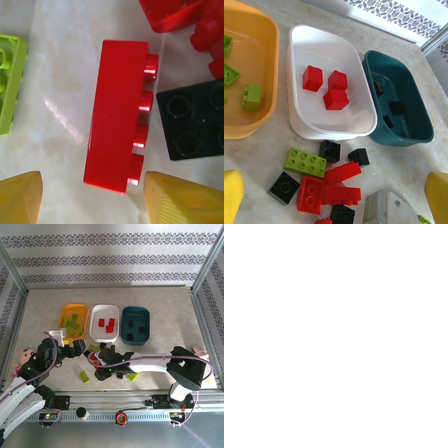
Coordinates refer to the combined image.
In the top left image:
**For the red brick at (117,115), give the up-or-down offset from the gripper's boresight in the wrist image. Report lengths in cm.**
3 cm up

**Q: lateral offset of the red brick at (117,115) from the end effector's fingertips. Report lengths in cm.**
1 cm to the right

